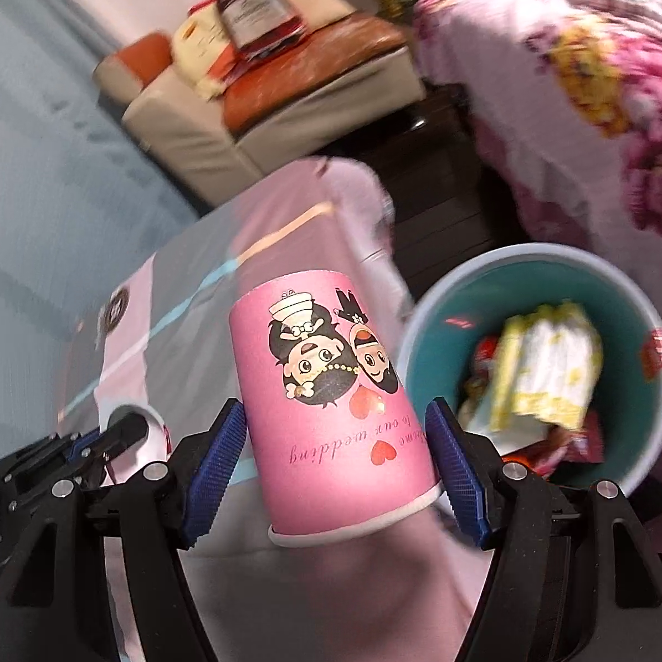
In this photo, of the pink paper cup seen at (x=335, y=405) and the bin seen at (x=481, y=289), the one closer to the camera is the pink paper cup.
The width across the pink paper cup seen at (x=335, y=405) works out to 5.1 centimetres.
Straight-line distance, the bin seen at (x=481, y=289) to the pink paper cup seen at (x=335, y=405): 25.0 centimetres.
